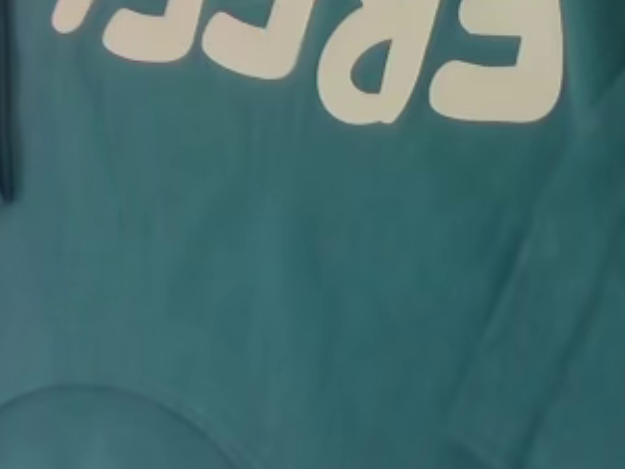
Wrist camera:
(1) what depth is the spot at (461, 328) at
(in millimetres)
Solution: About 272 millimetres
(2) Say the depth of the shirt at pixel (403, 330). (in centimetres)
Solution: About 28.2 centimetres
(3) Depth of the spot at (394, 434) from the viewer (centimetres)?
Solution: About 27.8 centimetres
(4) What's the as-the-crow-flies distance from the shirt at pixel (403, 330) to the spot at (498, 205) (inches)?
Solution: About 1.4 inches
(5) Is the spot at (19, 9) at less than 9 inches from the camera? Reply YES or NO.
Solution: NO
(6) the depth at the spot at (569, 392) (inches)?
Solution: About 9.9 inches
